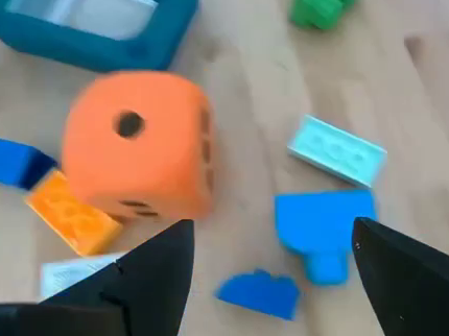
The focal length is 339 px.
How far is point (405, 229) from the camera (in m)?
0.239
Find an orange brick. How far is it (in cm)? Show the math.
Location: (74, 211)
Opposite edges: (36, 184), (108, 246)
Apparent span = √((108 - 36)² + (246 - 184)²) = 95 px
True span ≈ 7.0 cm
Depth = focal length · true span / apparent span = 339 · 7.0 / 95 = 25.0 cm
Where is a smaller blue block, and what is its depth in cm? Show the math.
Location: (259, 291)
Opposite edges: (224, 280), (296, 301)
Apparent span = √((296 - 224)² + (301 - 280)²) = 75 px
True span ≈ 4.5 cm
Depth = focal length · true span / apparent span = 339 · 4.5 / 75 = 20.3 cm
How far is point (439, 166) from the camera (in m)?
0.252
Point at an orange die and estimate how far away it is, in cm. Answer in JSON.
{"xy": [142, 141], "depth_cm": 19.0}
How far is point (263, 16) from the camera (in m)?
0.312
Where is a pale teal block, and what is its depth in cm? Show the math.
Location: (339, 153)
Opposite edges: (295, 133), (378, 170)
Apparent span = √((378 - 295)² + (170 - 133)²) = 91 px
True span ≈ 6.6 cm
Depth = focal length · true span / apparent span = 339 · 6.6 / 91 = 24.6 cm
